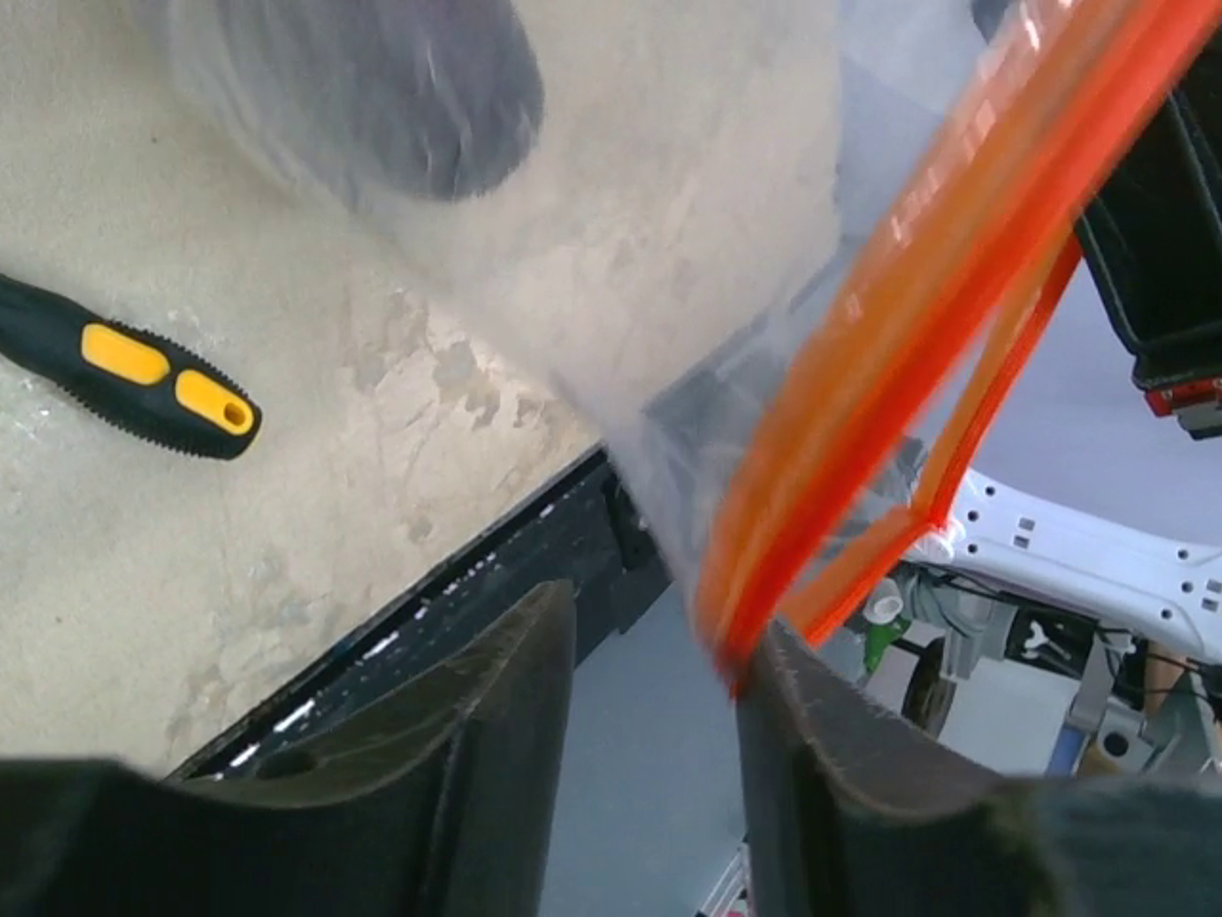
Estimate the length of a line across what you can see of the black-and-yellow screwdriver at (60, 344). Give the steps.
Actual size ≈ 2.2 cm
Edges: (44, 377), (80, 305)
Size in pixels = sqrt((80 - 44)^2 + (377 - 305)^2) = 80 px
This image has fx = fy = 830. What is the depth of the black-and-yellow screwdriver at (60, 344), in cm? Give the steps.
Depth = focal length * actual size / size in pixels = 830 * 2.2 / 80 = 22.8 cm
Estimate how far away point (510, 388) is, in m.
0.40
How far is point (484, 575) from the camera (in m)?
0.42
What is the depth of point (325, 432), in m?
0.32
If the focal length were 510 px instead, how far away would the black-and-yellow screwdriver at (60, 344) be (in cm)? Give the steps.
Depth = focal length * actual size / size in pixels = 510 * 2.2 / 80 = 14.0 cm
